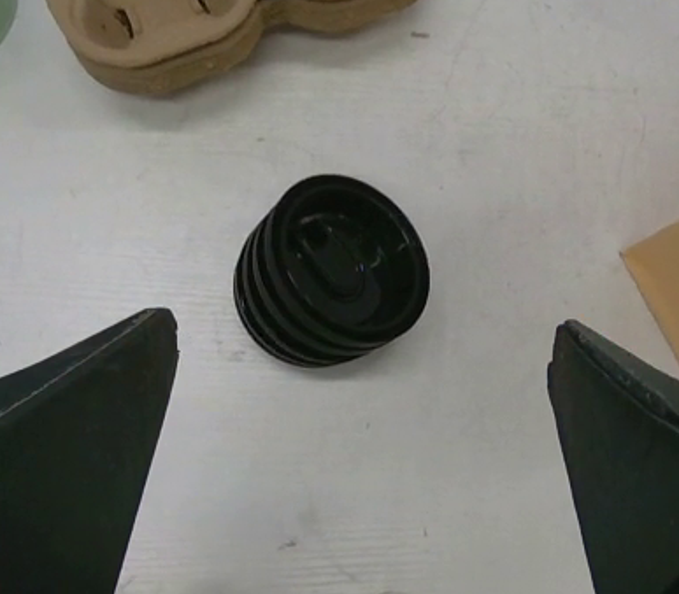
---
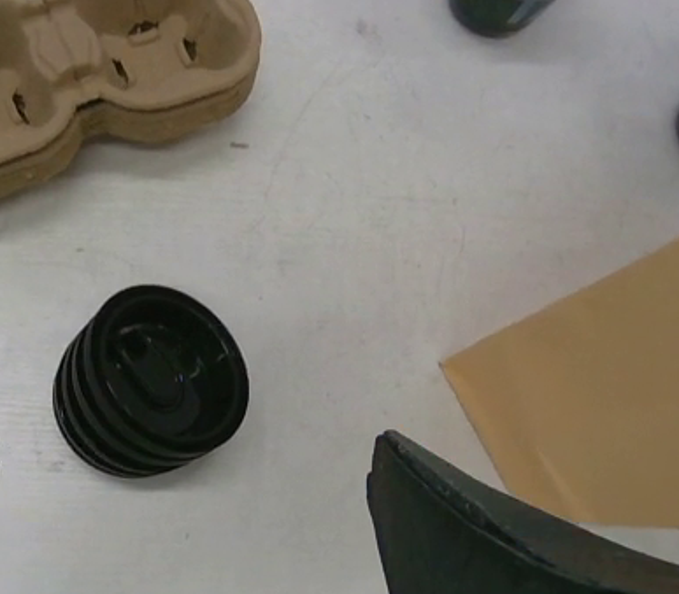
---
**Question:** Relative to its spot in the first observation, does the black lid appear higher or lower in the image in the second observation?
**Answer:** lower

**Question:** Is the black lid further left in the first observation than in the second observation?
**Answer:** no

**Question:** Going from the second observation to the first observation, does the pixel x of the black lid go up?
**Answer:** yes

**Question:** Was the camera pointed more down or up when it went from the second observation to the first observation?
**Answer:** down

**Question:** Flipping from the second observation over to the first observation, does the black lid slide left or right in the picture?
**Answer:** right

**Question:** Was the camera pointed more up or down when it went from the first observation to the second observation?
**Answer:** up

